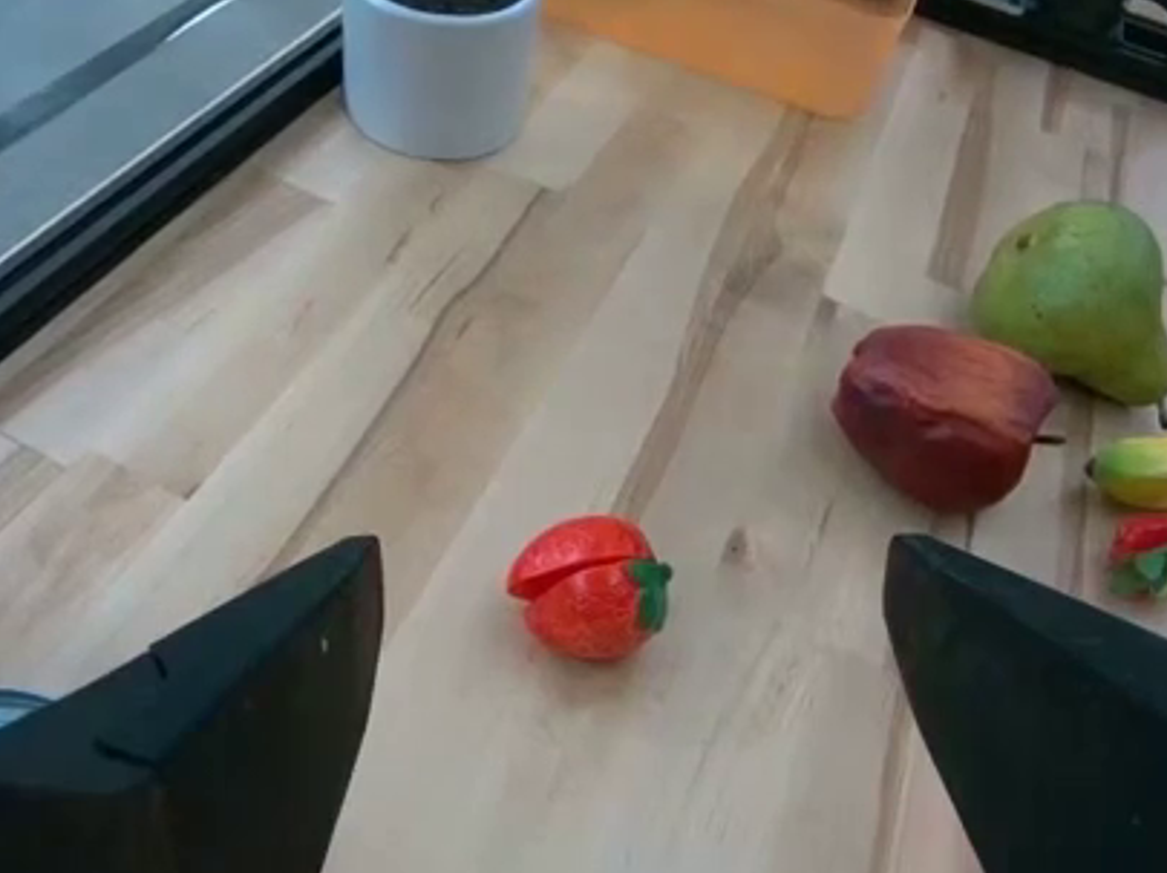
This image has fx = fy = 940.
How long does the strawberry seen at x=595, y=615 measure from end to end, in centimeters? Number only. 4.4
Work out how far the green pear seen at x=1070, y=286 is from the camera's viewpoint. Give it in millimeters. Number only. 387
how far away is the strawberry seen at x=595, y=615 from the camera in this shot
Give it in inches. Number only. 11.2
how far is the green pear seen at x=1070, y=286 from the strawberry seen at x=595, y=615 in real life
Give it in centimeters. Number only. 25.4
